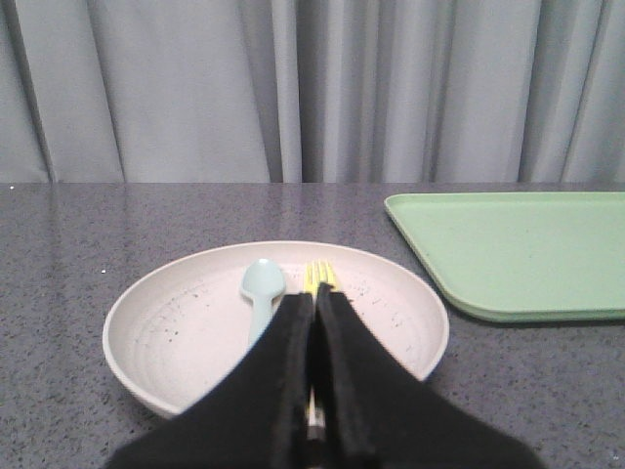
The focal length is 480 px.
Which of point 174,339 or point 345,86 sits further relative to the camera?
point 345,86

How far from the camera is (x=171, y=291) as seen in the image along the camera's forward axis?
334 millimetres

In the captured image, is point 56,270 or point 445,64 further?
point 445,64

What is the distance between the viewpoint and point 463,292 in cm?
36.5

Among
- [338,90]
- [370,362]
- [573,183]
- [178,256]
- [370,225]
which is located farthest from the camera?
[573,183]

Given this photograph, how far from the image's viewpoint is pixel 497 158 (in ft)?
2.164

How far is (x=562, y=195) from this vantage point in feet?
1.907

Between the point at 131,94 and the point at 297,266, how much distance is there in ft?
1.199

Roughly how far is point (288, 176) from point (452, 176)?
9.09 inches

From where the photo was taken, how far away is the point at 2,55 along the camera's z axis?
57.2 cm

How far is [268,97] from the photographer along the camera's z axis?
621mm

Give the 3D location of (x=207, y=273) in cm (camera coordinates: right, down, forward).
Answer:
(-7.9, 4.5, 35.9)

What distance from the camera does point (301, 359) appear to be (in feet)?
0.293

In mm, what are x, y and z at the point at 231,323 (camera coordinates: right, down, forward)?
(-54, 73, 317)

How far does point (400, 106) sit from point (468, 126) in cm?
9.7

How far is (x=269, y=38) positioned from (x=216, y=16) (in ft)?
0.220

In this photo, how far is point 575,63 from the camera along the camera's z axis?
1.987 ft

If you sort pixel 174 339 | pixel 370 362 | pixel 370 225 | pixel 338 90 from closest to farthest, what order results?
pixel 370 362 → pixel 174 339 → pixel 370 225 → pixel 338 90

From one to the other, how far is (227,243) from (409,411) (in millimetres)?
400

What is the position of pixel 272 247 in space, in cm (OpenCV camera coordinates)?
(-3.2, 2.8, 38.2)

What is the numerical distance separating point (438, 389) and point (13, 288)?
1.034ft

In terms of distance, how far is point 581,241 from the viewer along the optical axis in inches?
18.15

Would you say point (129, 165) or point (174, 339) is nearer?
point (174, 339)
